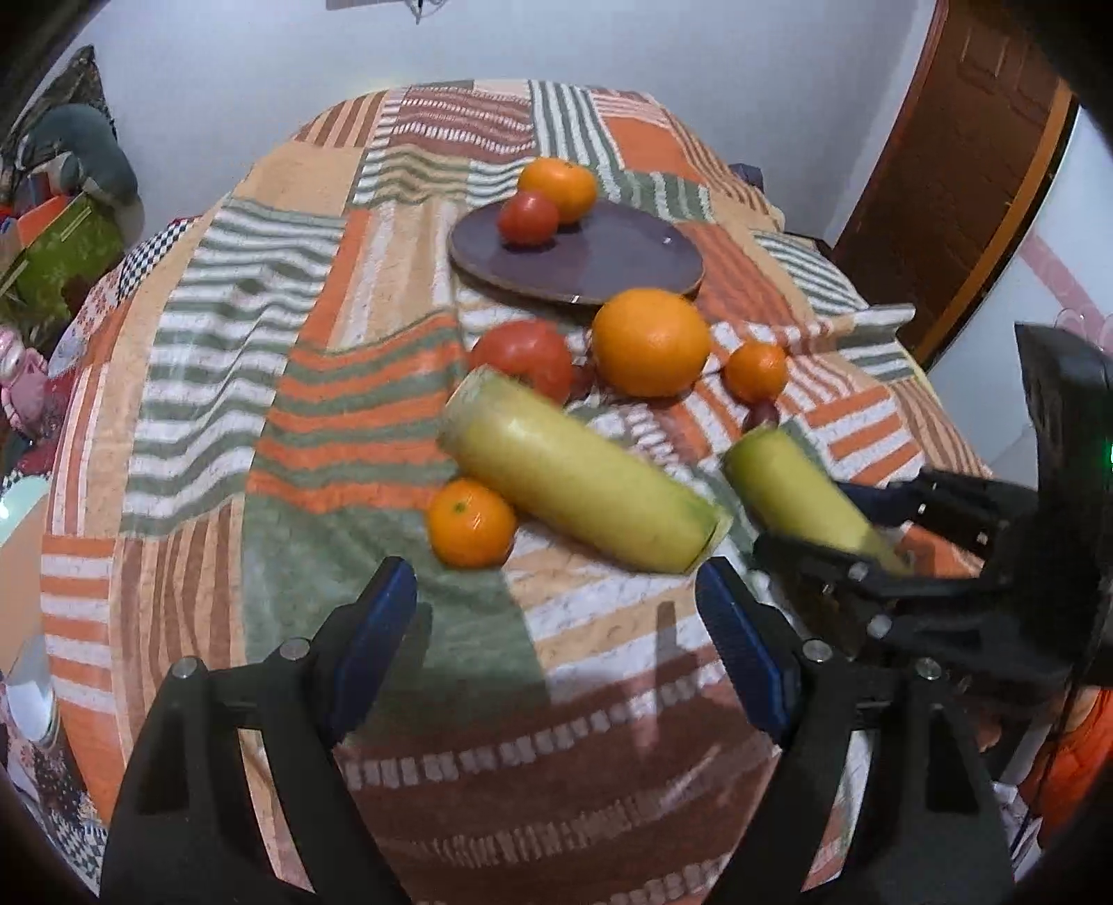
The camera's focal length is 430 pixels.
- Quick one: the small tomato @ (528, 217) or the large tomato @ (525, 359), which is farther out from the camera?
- The small tomato
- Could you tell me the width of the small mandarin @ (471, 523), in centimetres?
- Roughly 3.5 centimetres
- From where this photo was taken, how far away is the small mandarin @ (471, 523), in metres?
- Roughly 0.145 metres
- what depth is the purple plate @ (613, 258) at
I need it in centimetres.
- Roughly 30.3 centimetres
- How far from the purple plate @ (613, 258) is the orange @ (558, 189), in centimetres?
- Roughly 7.2 centimetres
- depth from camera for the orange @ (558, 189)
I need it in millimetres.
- Roughly 290 millimetres
